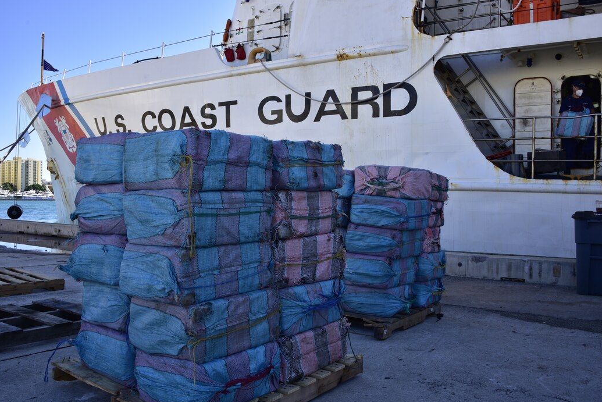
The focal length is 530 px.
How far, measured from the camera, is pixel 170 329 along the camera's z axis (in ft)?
9.16

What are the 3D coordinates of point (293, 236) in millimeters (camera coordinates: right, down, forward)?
(-51, 239, 3565)

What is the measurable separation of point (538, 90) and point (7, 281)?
8492mm

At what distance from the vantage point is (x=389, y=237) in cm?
506

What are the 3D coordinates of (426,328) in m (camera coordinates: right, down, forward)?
(1.26, 1.28, 5.30)

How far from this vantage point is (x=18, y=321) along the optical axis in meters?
4.83

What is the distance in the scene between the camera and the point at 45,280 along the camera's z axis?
676 cm

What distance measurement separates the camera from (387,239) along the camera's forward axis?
5045mm

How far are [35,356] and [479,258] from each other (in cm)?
624

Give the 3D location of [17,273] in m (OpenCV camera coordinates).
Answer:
(-3.91, 1.00, 7.35)

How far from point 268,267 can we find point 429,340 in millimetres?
2269

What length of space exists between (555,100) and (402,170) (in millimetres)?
4967

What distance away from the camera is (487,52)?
8596 mm

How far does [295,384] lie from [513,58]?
7614mm

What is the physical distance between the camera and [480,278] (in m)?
8.11

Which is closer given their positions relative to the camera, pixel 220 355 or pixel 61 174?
pixel 220 355

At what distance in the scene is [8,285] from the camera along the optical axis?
6371 millimetres

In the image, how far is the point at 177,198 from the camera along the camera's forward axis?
281 cm

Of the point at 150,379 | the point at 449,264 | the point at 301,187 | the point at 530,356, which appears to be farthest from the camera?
the point at 449,264

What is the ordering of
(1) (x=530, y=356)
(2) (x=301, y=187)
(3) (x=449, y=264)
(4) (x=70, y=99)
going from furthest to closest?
(4) (x=70, y=99), (3) (x=449, y=264), (1) (x=530, y=356), (2) (x=301, y=187)

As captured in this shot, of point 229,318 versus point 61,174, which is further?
point 61,174

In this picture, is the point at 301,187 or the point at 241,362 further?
the point at 301,187

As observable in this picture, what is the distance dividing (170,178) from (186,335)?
83cm
